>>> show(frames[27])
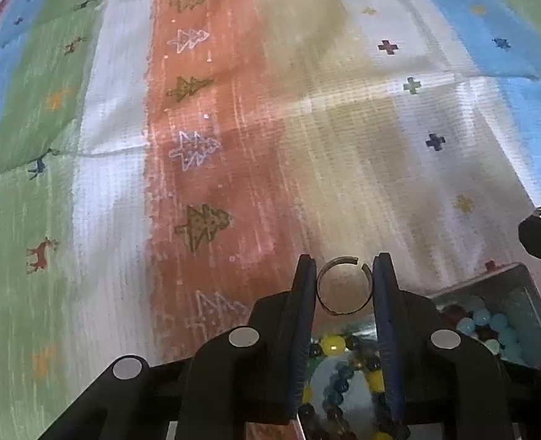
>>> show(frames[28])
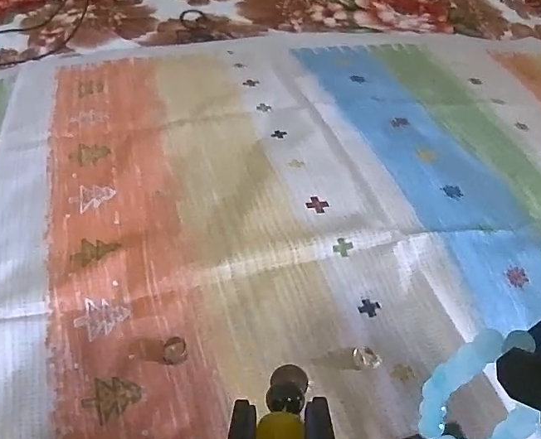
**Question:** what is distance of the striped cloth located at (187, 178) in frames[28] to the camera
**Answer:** 46.0 centimeters

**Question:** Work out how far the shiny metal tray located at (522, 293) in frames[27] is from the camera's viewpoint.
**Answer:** 17.3 centimeters

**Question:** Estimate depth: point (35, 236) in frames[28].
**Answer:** 39.6 centimeters

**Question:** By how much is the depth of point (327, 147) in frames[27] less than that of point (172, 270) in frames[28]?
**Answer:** 9.4 centimeters

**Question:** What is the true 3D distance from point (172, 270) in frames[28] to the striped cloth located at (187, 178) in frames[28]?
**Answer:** 11.1 centimeters

